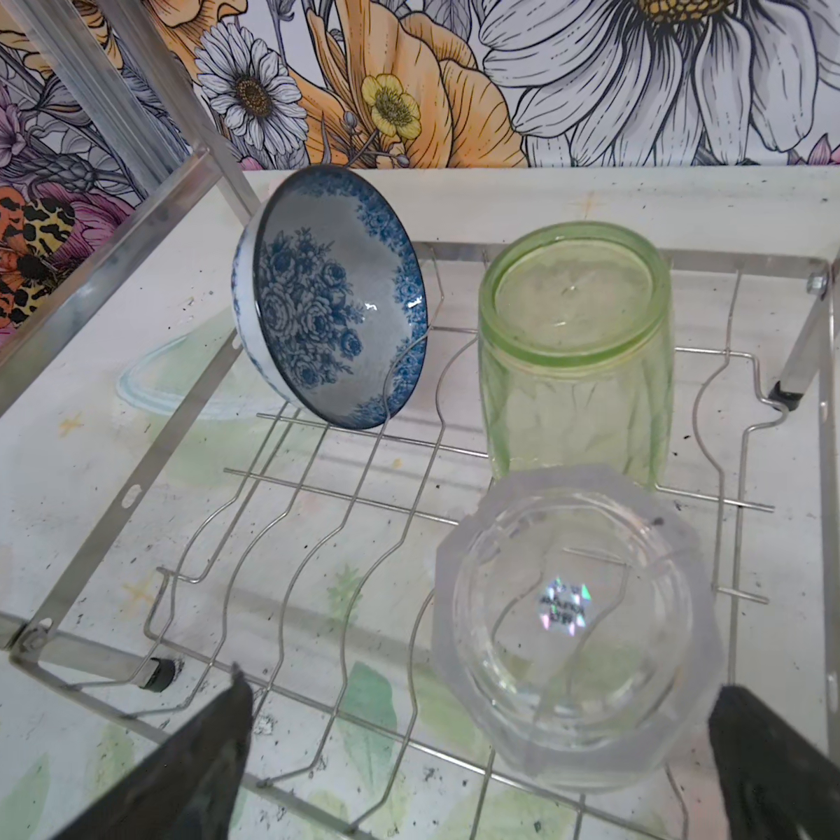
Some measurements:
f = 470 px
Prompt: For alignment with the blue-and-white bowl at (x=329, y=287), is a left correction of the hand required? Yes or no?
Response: Yes.

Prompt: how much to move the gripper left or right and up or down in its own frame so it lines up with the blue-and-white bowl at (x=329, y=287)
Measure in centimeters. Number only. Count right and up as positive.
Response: -8.6, 4.0

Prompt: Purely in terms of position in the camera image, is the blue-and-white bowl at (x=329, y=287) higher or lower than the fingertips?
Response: Higher.

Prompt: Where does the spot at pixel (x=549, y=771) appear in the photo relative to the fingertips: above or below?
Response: Below.

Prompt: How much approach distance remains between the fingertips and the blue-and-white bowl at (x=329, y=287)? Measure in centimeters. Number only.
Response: 22.4

